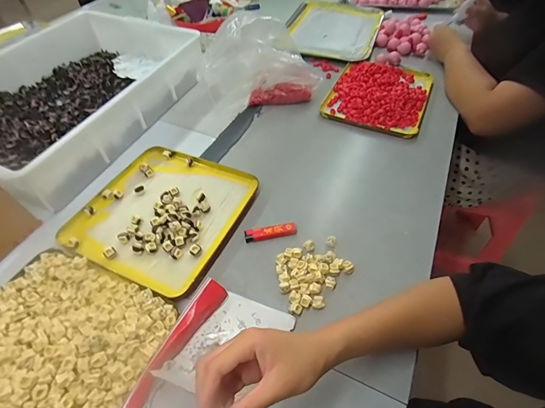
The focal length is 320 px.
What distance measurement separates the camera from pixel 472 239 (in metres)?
1.337

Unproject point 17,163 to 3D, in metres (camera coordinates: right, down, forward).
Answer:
(-0.440, -0.071, 0.545)

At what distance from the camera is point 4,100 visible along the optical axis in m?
0.638

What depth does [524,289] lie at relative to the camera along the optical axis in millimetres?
307

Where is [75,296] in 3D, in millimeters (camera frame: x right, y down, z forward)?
(-254, 119, 407)

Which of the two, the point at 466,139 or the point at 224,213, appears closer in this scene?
the point at 224,213

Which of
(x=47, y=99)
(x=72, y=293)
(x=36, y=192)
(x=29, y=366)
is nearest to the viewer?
(x=29, y=366)

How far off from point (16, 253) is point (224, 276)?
1.039 feet

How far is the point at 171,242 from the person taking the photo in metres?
0.460

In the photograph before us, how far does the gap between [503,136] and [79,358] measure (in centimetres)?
86.6

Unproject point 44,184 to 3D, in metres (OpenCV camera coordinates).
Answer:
(-0.340, -0.028, 0.472)

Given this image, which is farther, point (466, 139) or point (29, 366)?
point (466, 139)

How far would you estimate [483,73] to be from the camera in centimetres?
63.1

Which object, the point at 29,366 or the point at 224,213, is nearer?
the point at 29,366

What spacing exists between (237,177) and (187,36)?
0.392 metres

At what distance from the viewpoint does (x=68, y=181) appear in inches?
20.08

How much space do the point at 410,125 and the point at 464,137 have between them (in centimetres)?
25.5

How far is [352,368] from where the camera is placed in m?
0.362

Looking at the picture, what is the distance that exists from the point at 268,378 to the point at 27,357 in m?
0.278

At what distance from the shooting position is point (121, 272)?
43.6 centimetres

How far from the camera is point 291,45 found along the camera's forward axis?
2.318 ft

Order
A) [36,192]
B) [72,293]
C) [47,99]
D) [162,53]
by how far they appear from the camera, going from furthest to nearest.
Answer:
[162,53]
[47,99]
[36,192]
[72,293]

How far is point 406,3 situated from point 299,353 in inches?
41.50
